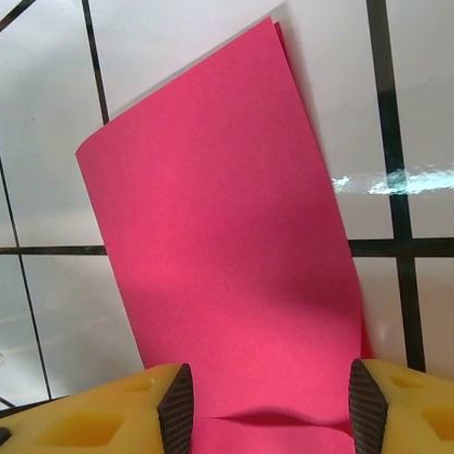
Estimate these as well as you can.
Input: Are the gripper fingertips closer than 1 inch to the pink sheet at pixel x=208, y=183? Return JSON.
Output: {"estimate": false}
